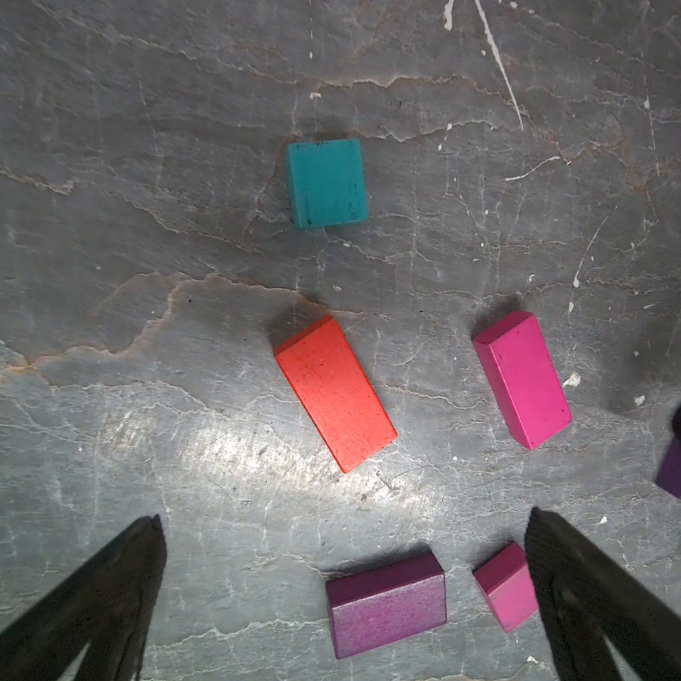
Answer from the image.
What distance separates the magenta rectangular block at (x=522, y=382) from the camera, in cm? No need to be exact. Roughly 19 cm.
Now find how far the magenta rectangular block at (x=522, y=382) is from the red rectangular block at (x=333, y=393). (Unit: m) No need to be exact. Roughly 0.09 m.
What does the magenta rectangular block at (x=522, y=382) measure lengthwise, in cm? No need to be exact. Roughly 6 cm.
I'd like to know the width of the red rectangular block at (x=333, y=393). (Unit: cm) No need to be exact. Roughly 3 cm.
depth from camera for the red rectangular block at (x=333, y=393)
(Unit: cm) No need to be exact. Roughly 16 cm.
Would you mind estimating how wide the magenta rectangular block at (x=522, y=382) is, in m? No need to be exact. Roughly 0.03 m.
